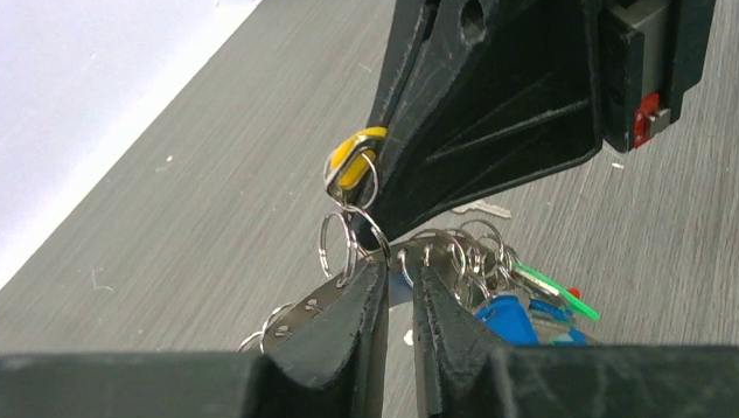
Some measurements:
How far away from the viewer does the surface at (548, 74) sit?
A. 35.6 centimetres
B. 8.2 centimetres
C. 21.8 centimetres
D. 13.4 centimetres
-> D
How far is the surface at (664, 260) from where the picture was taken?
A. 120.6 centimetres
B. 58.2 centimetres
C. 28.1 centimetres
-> C
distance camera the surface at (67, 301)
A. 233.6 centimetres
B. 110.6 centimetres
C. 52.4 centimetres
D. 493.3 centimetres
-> C
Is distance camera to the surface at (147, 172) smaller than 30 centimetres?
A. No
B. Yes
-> A
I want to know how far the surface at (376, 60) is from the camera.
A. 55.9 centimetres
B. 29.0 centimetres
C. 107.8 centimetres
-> A
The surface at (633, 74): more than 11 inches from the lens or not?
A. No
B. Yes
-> A
